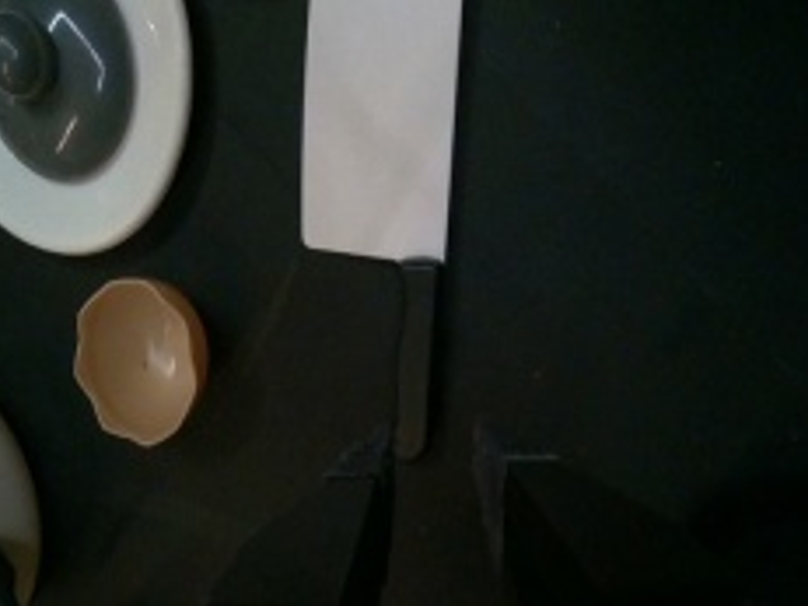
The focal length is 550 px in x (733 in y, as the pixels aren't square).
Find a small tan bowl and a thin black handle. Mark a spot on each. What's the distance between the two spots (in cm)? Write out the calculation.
Small tan bowl: pixel (134, 352), depth ≈ 19.9 cm
Thin black handle: pixel (407, 345), depth ≈ 20.3 cm
Difference across the image ≈ 9.9 cm
Depth difference = 20.3 − 19.9 = 0.4 cm
Straight-line distance = √(difference across the image² + depth difference²) = √(9.9² + 0.4²) = 9.9 cm
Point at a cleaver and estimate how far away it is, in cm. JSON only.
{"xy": [386, 96], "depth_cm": 19.1}
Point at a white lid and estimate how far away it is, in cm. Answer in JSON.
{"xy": [64, 64], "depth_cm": 18.4}
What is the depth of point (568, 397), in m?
0.200
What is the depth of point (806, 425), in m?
0.191
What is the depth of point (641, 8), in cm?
17.7
